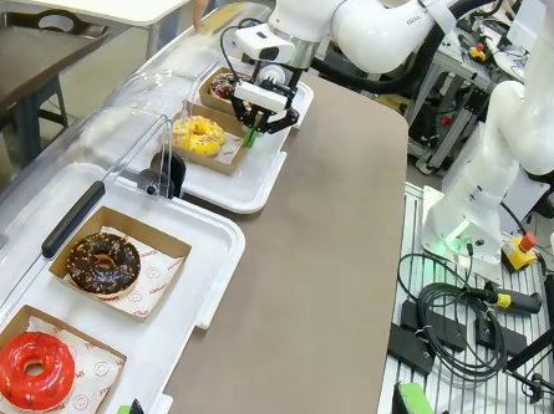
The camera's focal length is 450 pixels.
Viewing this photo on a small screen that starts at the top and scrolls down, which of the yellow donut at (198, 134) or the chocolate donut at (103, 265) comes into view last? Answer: the chocolate donut
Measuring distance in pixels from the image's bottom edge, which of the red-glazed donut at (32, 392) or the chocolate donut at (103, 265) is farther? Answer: the chocolate donut
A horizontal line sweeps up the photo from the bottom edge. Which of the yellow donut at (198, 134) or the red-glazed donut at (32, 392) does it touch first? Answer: the red-glazed donut
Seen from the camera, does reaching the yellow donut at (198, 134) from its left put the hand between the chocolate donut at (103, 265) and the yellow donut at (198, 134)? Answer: yes
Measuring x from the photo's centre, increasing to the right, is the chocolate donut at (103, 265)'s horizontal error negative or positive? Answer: negative
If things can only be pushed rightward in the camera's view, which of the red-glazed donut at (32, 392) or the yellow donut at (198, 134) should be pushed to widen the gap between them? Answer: the yellow donut
